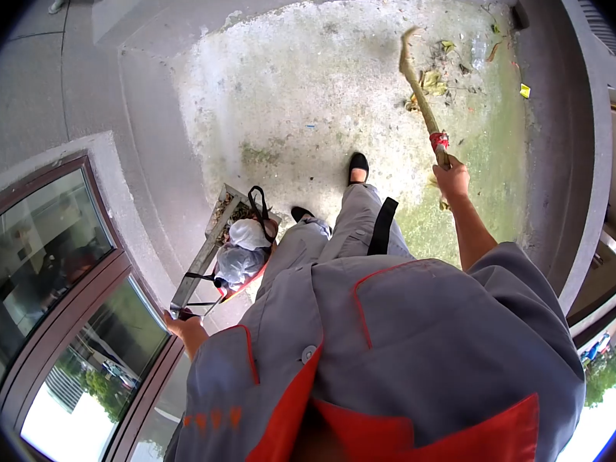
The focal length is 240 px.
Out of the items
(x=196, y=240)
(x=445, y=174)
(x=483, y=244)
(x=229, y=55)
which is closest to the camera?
(x=483, y=244)

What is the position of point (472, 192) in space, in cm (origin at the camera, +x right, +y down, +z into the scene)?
(87.8, -20.7, 103.2)

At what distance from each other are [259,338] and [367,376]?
11.6cm

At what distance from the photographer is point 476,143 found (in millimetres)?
914

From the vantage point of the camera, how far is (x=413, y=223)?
117.3 centimetres

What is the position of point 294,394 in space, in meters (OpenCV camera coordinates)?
(-0.009, 0.109, 0.131)

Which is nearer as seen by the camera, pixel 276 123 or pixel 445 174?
pixel 445 174

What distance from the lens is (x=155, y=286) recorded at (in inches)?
42.72

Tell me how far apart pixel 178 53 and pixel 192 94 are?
0.989 feet

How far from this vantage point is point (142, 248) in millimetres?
1007

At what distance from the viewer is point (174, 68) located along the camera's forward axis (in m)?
0.934

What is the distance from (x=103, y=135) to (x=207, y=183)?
67.0cm

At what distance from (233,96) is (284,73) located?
274 millimetres

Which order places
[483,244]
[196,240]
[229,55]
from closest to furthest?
1. [483,244]
2. [229,55]
3. [196,240]

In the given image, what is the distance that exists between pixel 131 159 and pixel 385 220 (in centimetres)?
117.7

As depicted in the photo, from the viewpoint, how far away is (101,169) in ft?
2.665

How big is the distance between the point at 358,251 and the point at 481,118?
3.595ft

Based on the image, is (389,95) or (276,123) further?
(276,123)

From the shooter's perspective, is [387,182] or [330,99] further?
[387,182]

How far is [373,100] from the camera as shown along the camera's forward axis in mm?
926

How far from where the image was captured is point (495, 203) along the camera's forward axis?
103.2 cm

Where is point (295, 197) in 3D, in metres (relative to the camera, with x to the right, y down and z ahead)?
(-0.066, -0.169, 1.194)

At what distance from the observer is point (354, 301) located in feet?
0.634
